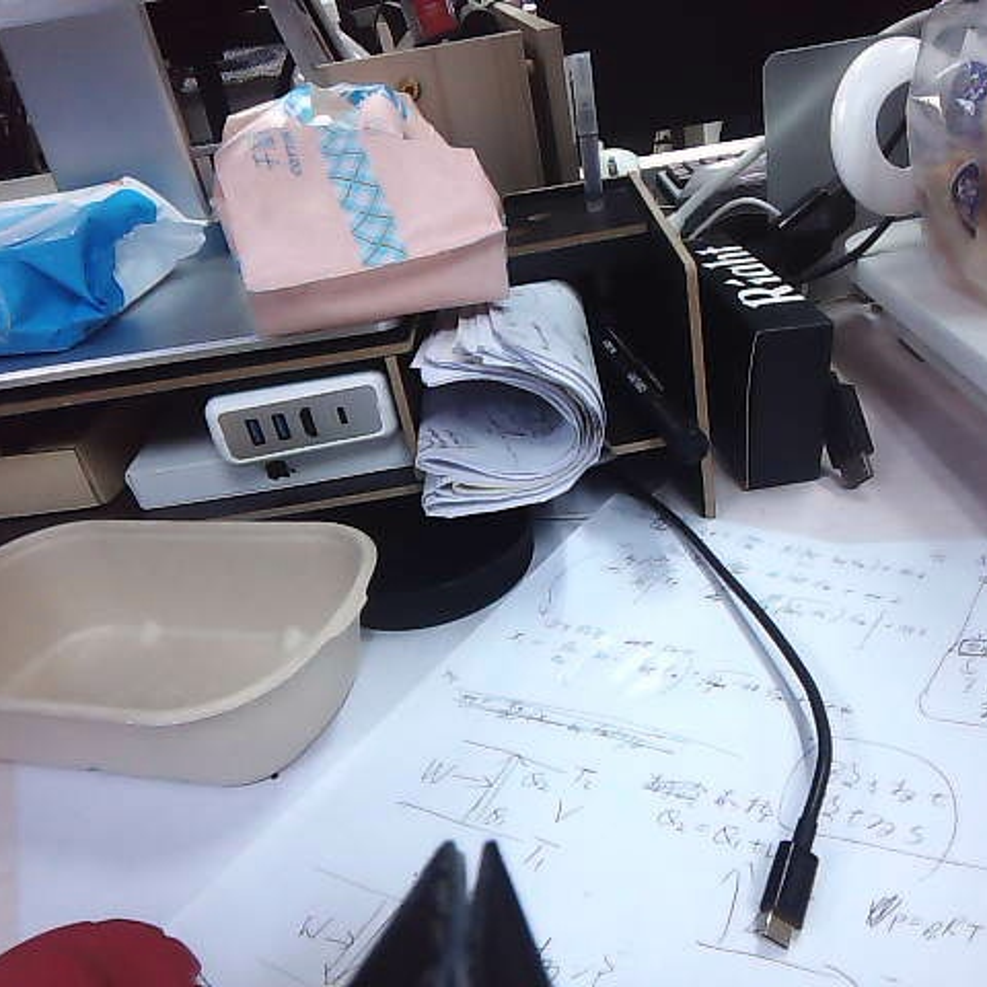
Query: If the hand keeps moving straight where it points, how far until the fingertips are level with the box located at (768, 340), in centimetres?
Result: 32.5
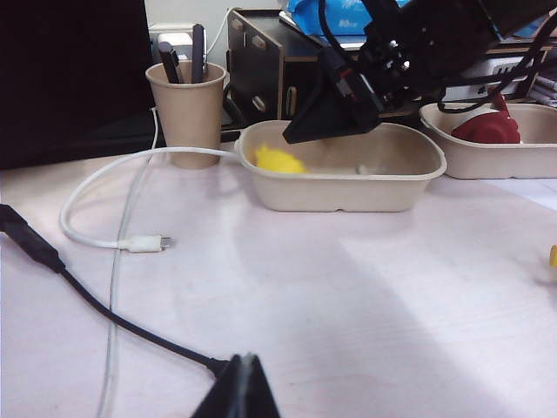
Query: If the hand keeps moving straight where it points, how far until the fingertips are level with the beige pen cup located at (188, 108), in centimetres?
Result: 29.8
